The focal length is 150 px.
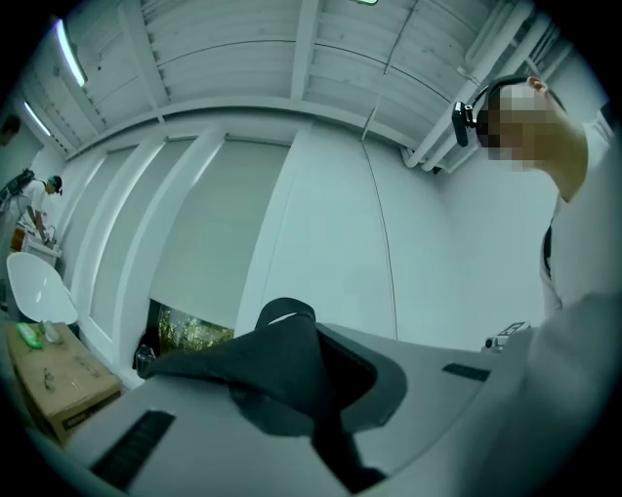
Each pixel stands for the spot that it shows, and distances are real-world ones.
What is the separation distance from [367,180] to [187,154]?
1446mm

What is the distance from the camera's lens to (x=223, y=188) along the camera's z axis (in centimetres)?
102.6

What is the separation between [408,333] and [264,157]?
1.727 metres

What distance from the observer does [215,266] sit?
0.847 metres

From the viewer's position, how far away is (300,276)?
2.403 feet

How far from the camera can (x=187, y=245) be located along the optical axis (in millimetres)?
854

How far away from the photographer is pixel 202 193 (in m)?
0.988

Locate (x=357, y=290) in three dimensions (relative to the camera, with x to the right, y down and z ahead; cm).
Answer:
(24.9, 22.3, 74.7)

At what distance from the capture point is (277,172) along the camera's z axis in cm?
114.6

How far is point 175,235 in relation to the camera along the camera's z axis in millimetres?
856

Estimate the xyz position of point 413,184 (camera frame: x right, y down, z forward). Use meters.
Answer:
(0.922, -0.580, 1.109)

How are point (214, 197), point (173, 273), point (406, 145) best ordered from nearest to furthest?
point (173, 273), point (214, 197), point (406, 145)

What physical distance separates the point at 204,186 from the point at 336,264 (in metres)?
1.210

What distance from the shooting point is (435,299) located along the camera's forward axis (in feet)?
2.585

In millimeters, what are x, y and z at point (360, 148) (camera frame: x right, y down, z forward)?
(450, -899, 1144)

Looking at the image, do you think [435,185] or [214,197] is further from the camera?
[435,185]

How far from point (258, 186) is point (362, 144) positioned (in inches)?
40.87

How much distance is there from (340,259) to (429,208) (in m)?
0.977

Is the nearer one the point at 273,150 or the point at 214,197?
the point at 214,197

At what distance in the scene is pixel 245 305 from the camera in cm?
63.4

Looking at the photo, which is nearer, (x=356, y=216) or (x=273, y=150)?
(x=356, y=216)

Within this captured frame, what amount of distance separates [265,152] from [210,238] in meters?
0.928

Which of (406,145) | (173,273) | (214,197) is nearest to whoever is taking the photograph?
(173,273)
